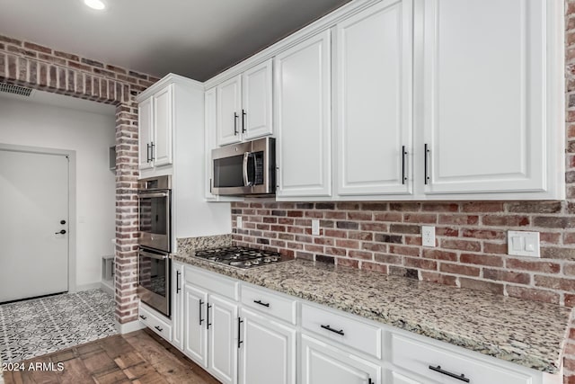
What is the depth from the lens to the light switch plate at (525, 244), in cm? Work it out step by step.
Edges: (507, 244), (540, 244)
True span across the line of sight ~ 15.5 cm
Span in pixels = 540 - 507 = 33 px
Focal length ~ 320 px
Distance = focal length * true span / span in pixels = 320 * 15.5 / 33 = 150.3 cm
